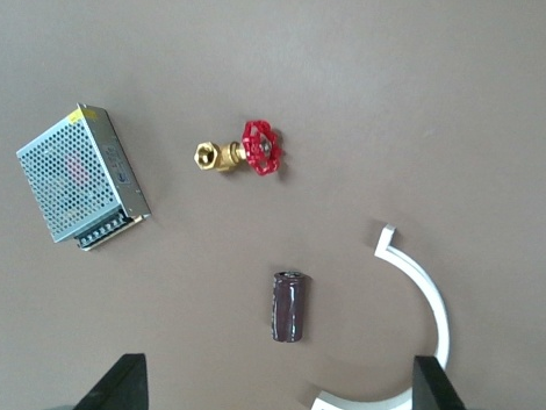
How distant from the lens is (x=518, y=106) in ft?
1.177

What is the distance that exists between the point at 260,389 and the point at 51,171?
31.7cm

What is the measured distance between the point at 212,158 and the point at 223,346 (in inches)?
7.69

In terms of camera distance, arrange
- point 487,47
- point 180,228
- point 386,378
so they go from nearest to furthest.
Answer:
1. point 487,47
2. point 386,378
3. point 180,228

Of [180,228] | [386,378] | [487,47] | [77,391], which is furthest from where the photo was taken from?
[77,391]

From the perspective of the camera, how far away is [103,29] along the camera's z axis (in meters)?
0.501

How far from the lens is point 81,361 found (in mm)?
541

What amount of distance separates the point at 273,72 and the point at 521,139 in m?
0.231

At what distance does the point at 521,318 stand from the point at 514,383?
0.058 metres

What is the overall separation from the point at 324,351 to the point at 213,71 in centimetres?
29.8

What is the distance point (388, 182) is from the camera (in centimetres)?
40.1

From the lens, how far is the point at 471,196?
37.6 cm

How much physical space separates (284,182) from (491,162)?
188 millimetres

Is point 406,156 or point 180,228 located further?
point 180,228

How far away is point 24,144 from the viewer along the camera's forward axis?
0.551m

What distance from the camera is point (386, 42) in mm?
394

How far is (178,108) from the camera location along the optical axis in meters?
0.474

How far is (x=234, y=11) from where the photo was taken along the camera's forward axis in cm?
44.5

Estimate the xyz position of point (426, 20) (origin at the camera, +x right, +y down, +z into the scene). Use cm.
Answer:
(13.4, -16.0, 38.1)

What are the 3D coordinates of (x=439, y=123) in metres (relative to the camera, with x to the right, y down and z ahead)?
(0.145, -0.071, 0.382)

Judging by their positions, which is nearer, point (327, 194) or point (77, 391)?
point (327, 194)

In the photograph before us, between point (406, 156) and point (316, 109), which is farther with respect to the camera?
point (316, 109)

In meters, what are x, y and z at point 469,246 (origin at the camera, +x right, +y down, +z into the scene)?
(0.171, 0.036, 0.379)
